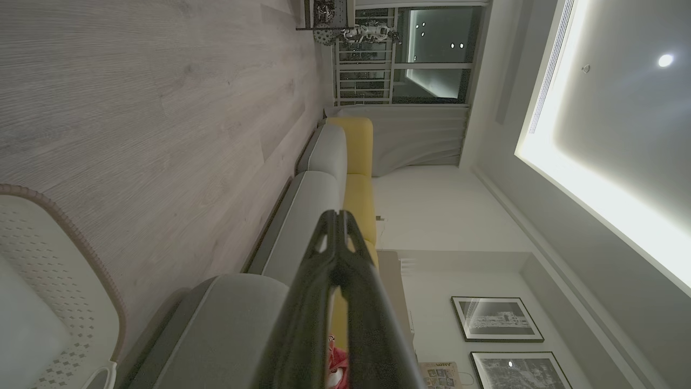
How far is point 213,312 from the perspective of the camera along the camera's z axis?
626mm

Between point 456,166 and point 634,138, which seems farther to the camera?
point 456,166

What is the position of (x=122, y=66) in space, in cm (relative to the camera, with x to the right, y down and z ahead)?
(-47.5, -25.7, 54.7)

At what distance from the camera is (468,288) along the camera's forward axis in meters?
2.509

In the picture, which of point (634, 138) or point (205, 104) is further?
point (634, 138)

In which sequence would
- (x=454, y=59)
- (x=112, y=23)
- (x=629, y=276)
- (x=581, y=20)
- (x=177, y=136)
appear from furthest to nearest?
1. (x=454, y=59)
2. (x=581, y=20)
3. (x=629, y=276)
4. (x=177, y=136)
5. (x=112, y=23)

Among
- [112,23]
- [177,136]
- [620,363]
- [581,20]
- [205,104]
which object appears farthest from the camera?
[581,20]

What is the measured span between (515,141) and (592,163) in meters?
1.047

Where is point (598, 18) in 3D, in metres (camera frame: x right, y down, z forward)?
(2.477, -1.624, 2.382)

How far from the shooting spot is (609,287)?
201.4cm

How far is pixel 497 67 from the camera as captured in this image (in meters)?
3.622

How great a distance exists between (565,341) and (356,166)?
2551 mm

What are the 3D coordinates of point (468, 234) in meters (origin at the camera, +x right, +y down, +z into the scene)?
(1.348, 0.523, 2.814)

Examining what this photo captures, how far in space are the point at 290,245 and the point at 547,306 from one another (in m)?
2.464

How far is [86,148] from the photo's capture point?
47.3 centimetres

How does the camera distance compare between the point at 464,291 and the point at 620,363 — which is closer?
the point at 620,363

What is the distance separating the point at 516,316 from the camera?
7.368 ft

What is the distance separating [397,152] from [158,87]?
141.72 inches

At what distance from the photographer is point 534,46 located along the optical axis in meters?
3.152

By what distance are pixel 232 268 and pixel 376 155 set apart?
10.383 ft

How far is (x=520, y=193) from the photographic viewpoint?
3.229 m

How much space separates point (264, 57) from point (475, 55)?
3539mm

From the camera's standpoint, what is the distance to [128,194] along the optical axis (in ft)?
1.879
